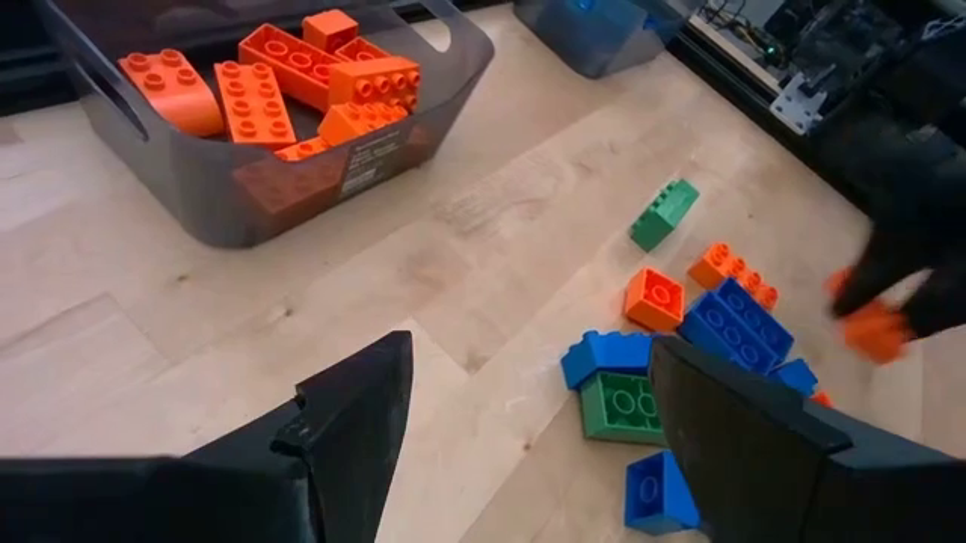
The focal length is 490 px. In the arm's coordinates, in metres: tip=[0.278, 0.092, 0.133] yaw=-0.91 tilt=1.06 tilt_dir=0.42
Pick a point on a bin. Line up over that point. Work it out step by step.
Bin: at (206, 175)
Spot straight below the gripper: (385, 503)
Offset right in the image ≈ -0.103 m
Offset up in the image ≈ 0.104 m
Image right, in the arm's axes = (cos(yaw), sin(yaw)) = (cos(-0.91), sin(-0.91)) = (0.614, -0.790)
Image up, in the arm's axes = (-sin(yaw), cos(yaw)) = (0.790, 0.614)
Move = offset right * image right + offset up * image up = -0.103 * (0.614, -0.790) + 0.104 * (0.790, 0.614) = (0.019, 0.145) m
Goal = tip + move = (0.278, 0.092) + (0.019, 0.145) = (0.297, 0.237) m
Distance to move = sqrt(0.019^2 + 0.145^2) = 0.146 m
Lined up before the move (within 0.02 m)? 0.146 >= 0.02, so no
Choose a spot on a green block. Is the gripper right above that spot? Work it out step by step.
Green block: at (619, 406)
Spot straight below the gripper: (385, 503)
Offset right in the image ≈ 0.121 m
Offset up in the image ≈ 0.058 m
Image right, in the arm's axes = (cos(yaw), sin(yaw)) = (cos(-0.91), sin(-0.91)) = (0.614, -0.790)
Image up, in the arm's axes = (-sin(yaw), cos(yaw)) = (0.790, 0.614)
Move = offset right * image right + offset up * image up = 0.121 * (0.614, -0.790) + 0.058 * (0.790, 0.614) = (0.120, -0.060) m
Goal = tip + move = (0.278, 0.092) + (0.120, -0.060) = (0.398, 0.032) m
Distance to move = sqrt(0.120^2 + (-0.060)^2) = 0.134 m
Lined up (within 0.02 m)? 0.134 >= 0.02, so no
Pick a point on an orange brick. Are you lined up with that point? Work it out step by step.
Orange brick: at (162, 74)
Spot straight below the gripper: (385, 503)
Offset right in the image ≈ -0.156 m
Offset up in the image ≈ 0.196 m
Image right, in the arm's axes = (cos(yaw), sin(yaw)) = (cos(-0.91), sin(-0.91)) = (0.614, -0.790)
Image up, in the arm's axes = (-sin(yaw), cos(yaw)) = (0.790, 0.614)
Move = offset right * image right + offset up * image up = -0.156 * (0.614, -0.790) + 0.196 * (0.790, 0.614) = (0.059, 0.244) m
Goal = tip + move = (0.278, 0.092) + (0.059, 0.244) = (0.337, 0.336) m
Distance to move = sqrt(0.059^2 + 0.244^2) = 0.251 m
Lined up (within 0.02 m)? 0.251 >= 0.02, so no
